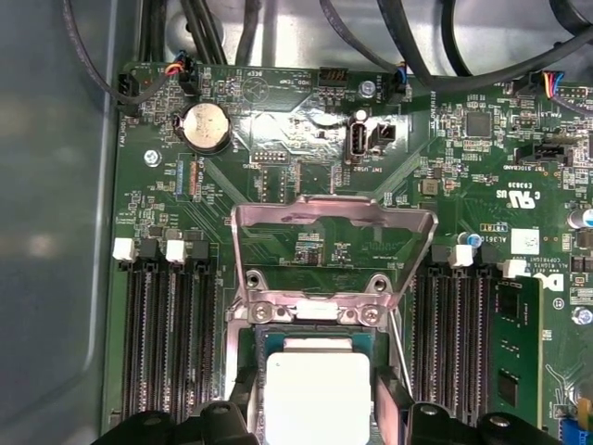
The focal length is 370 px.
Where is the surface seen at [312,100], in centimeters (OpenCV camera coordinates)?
(0.8, -5.7, 16.6)

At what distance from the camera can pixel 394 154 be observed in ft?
0.545

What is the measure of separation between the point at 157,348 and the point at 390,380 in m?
0.096

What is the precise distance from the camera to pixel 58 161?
12.6 centimetres

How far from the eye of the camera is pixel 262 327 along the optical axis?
15.5 cm

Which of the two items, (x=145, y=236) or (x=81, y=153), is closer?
(x=81, y=153)

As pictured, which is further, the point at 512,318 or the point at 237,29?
the point at 237,29

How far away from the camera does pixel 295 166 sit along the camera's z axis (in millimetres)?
164

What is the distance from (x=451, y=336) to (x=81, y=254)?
6.19 inches

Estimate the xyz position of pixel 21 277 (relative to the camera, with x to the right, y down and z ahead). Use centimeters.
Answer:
(-8.3, 1.5, 11.1)

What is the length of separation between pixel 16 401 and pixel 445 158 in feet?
0.603

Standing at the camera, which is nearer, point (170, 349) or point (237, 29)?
point (170, 349)

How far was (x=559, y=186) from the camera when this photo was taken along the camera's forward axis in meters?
0.168

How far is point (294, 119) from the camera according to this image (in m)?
0.165

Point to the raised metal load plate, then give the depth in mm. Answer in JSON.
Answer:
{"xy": [334, 234], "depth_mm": 164}

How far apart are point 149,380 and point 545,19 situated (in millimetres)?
257

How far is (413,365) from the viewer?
160 millimetres

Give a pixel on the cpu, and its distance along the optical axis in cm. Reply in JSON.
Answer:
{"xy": [318, 387], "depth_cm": 14.4}

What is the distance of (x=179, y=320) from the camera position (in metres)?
0.157
